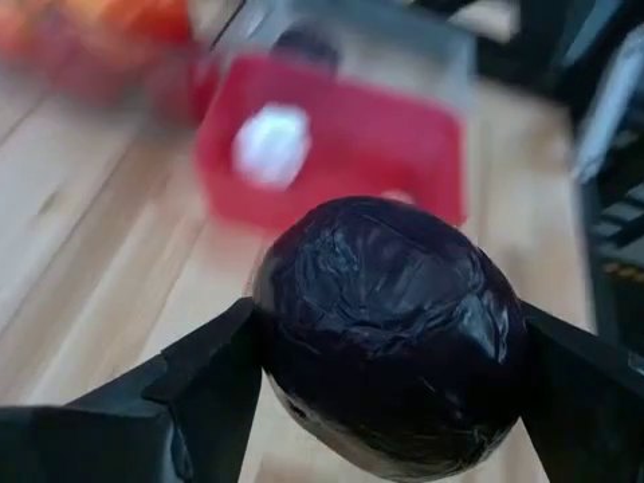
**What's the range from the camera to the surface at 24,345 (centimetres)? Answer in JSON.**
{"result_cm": 25.6}

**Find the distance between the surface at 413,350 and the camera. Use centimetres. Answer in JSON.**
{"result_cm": 7.5}

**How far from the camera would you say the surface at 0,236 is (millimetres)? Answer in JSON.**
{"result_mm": 287}

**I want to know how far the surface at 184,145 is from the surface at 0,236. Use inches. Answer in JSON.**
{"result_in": 5.5}

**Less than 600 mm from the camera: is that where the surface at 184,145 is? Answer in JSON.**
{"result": true}

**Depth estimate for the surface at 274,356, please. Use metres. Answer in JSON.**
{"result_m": 0.088}

